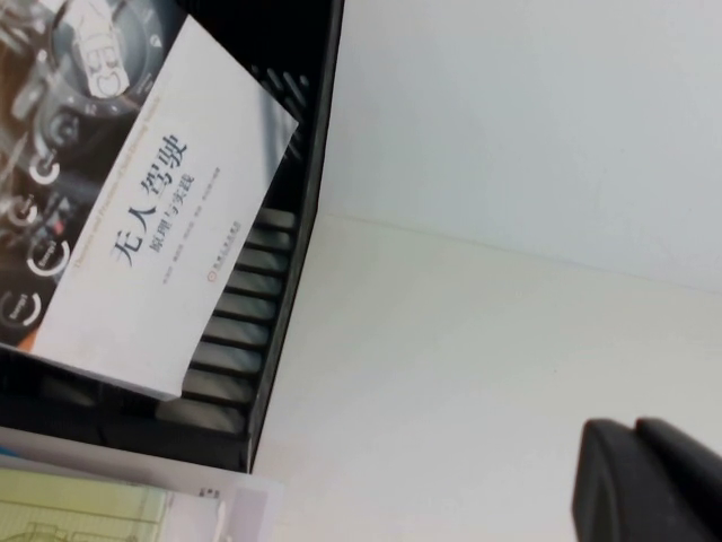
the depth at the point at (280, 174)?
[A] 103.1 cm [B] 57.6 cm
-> B
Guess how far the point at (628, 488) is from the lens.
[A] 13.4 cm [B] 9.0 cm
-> B
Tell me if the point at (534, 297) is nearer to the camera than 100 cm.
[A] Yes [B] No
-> A
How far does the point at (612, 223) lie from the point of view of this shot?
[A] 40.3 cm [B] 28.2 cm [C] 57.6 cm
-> C
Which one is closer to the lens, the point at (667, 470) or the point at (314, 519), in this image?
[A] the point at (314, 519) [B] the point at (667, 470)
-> B
